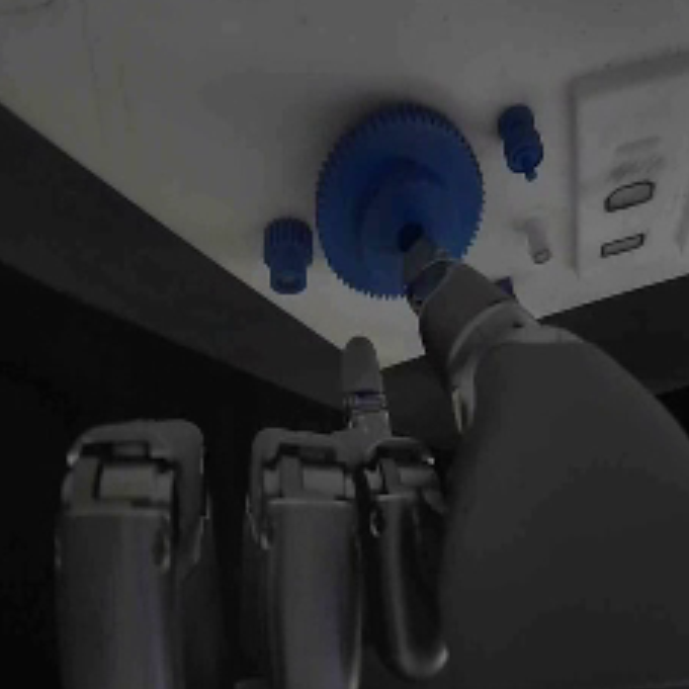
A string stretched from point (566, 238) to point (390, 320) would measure 11.3 centimetres.
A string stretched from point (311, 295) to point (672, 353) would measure 39.6 centimetres.
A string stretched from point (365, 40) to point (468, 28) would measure 3.0 centimetres.
